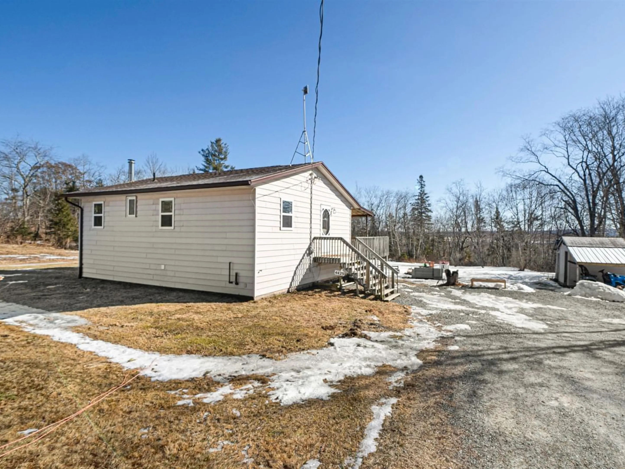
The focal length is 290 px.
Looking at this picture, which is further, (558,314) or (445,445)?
(558,314)

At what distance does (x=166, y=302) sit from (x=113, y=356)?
3.93 metres

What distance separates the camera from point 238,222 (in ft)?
29.6

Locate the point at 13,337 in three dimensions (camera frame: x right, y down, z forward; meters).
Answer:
(-5.06, 1.77, 5.70)

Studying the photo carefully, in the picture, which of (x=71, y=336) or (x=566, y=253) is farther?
(x=566, y=253)

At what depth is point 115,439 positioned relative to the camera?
111 inches

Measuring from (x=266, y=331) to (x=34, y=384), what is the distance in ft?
10.4

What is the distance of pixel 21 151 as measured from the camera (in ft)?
102

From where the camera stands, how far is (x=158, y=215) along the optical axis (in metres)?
10.7

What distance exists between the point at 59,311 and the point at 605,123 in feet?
111

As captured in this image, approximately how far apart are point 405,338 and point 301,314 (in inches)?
106

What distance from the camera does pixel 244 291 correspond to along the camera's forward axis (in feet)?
29.7

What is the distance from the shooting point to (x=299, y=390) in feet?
12.0

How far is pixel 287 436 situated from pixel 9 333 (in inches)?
238

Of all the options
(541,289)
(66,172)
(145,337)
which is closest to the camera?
(145,337)

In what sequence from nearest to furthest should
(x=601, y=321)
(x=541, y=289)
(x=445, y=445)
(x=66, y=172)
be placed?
(x=445, y=445)
(x=601, y=321)
(x=541, y=289)
(x=66, y=172)

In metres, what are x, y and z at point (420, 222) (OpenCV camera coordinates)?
(13.35, -1.40, 34.06)

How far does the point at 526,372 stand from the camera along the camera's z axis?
159 inches

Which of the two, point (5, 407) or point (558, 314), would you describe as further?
point (558, 314)

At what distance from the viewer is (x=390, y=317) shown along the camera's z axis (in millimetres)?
7206

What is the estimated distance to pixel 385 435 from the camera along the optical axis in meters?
2.73

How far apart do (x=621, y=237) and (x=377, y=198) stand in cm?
2306

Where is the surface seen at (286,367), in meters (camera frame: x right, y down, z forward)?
(-0.35, 1.96, 4.38)
